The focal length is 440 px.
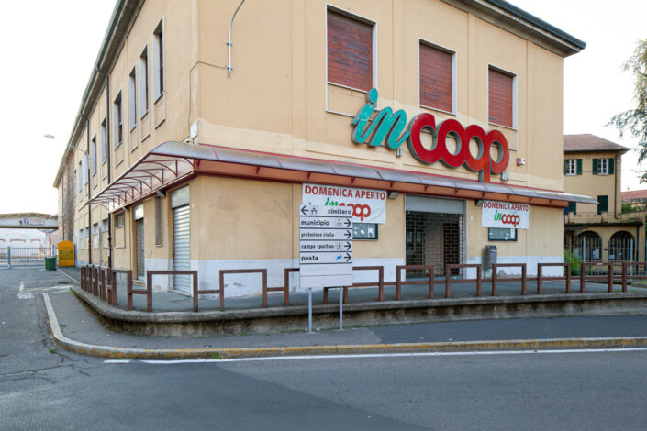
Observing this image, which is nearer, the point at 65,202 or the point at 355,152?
the point at 355,152

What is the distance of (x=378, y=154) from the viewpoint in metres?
12.7

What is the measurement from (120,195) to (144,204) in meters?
2.42

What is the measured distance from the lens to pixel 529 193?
1570cm

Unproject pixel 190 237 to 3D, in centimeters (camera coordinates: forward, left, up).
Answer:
(1031, 313, -53)

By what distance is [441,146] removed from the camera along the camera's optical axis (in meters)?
13.9

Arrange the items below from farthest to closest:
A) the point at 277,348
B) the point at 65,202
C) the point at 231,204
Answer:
the point at 65,202 > the point at 231,204 > the point at 277,348

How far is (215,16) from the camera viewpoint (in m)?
10.0

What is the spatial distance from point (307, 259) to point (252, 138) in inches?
158

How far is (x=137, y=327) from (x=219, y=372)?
108 inches

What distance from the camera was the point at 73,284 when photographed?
17672mm

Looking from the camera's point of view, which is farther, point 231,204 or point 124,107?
point 124,107

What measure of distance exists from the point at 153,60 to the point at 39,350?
29.2ft

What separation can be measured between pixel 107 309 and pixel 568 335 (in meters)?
8.80

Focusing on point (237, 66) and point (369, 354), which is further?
point (237, 66)

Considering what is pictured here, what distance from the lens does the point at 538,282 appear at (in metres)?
10.9

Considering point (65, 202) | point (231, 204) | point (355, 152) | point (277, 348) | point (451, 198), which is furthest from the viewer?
point (65, 202)

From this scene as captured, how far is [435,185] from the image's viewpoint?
1299cm

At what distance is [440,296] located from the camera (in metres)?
9.98

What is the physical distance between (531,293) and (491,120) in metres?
7.27

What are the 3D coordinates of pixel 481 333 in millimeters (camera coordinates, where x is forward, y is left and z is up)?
(8227, -2966, -2216)

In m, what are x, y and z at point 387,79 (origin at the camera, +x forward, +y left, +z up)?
(12.89, -1.89, 4.01)

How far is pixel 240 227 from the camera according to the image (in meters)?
10.2
